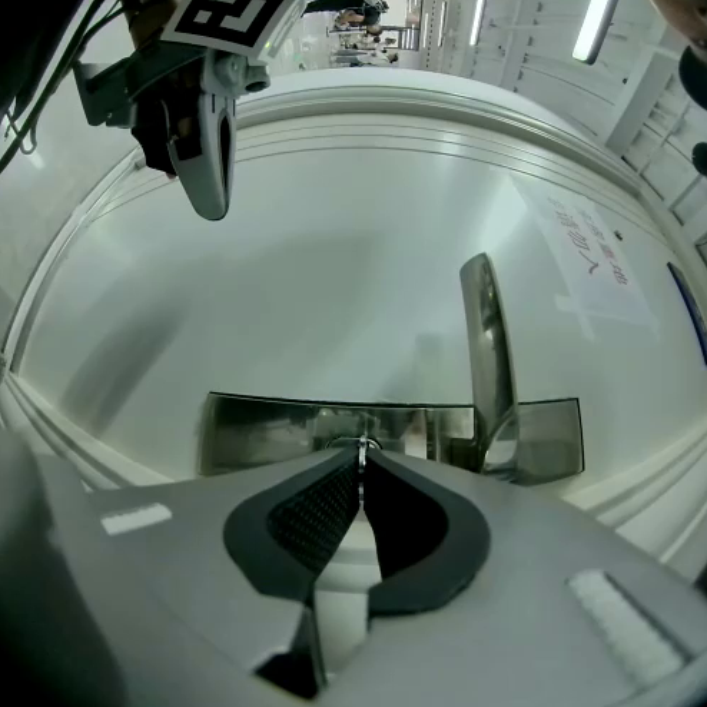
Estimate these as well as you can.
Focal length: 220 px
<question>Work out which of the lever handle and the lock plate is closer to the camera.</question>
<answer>The lever handle</answer>
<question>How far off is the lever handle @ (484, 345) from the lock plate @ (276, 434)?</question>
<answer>6.1 inches</answer>
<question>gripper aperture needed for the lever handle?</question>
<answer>0.8 inches</answer>
